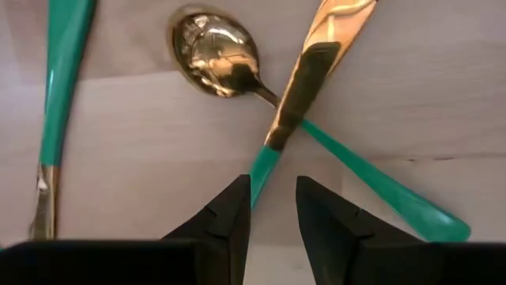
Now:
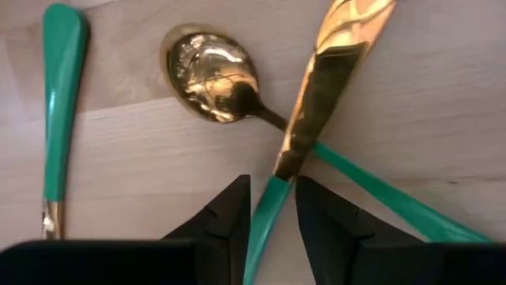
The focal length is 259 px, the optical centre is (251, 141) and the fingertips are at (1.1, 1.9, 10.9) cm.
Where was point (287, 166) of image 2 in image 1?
[277, 139]
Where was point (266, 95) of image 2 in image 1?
[264, 73]
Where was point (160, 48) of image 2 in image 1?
[166, 25]
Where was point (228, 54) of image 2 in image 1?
[230, 34]
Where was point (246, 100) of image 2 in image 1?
[245, 79]
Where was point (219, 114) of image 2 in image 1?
[220, 89]
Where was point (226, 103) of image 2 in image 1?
[227, 79]
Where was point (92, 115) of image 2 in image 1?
[94, 83]
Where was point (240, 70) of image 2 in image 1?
[242, 50]
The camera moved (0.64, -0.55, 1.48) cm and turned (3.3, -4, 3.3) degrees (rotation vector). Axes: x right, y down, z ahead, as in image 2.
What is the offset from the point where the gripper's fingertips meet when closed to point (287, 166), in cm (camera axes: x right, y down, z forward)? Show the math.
Same point in image 1: (277, 139)
Lens distortion: small
Without the rotation = (277, 139) rotated by (-3.3, 4, -3.3) degrees = (296, 152)
Disparity in y = 152 - 166 = -14 px
Pixels from centre = 152 - 141 = 11 px
Depth = (focal length × move down - pixels from centre × move ahead) / disparity = (259 × (-0.55) - 11 × 1.48) / (-14) = (-142.45 - 16.28) / (-14) = -158.73 / (-14) = 11.3 cm
Right of the camera = (x - centre x) × depth / focal length = (287 - 251) × 11.3 / 259 = 1.6 cm
Down from the camera = (y - centre y) × depth / focal length = (166 - 141) × 11.3 / 259 = 1.1 cm
From the fingertips = (right, down, depth) - fingertips = (1.6, 1.1, 11.3) - (1.1, 1.9, 10.9) = (0.5, -0.8, 0.4) cm
Is that point where the fingertips would close? maybe
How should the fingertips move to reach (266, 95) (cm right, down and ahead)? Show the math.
Same point in image 1: (264, 73)
Lens distortion: small
Without the rotation = (264, 73) rotated by (-3.3, 4, -3.3) degrees = (278, 87)
Disparity in x = 278 - 266 = 12 px
Pixels from centre = 278 - 251 = 27 px
Depth = (focal length × move right - pixels from centre × move ahead) / disparity = (259 × 0.64 - 27 × 1.48) / 12 = (165.76 - 39.96) / 12 = 125.8 / 12 = 10.5 cm
Right of the camera = (x - centre x) × depth / focal length = (266 - 251) × 10.5 / 259 = 0.6 cm
Down from the camera = (y - centre y) × depth / focal length = (95 - 141) × 10.5 / 259 = -1.9 cm
From the fingertips = (right, down, depth) - fingertips = (0.6, -1.9, 10.5) - (1.1, 1.9, 10.9) = (-0.5, -3.8, -0.4) cm
Is that point where the fingertips would close? no
